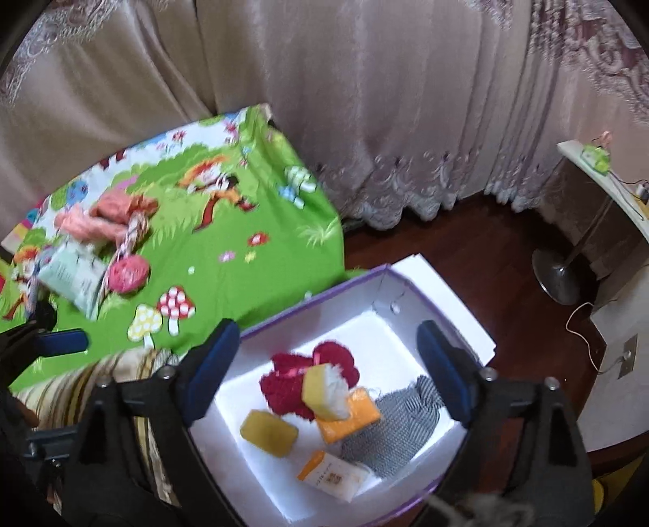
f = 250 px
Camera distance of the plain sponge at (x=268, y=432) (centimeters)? 24.5 centimeters.
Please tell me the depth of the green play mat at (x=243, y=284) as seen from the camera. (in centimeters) 30.3 centimeters.
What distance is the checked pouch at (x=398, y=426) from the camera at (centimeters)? 24.8 centimeters.
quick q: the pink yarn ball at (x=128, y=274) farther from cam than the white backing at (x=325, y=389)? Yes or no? Yes.
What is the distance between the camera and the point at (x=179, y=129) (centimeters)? 58.3 centimeters.
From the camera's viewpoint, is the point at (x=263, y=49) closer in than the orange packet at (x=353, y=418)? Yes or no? No.
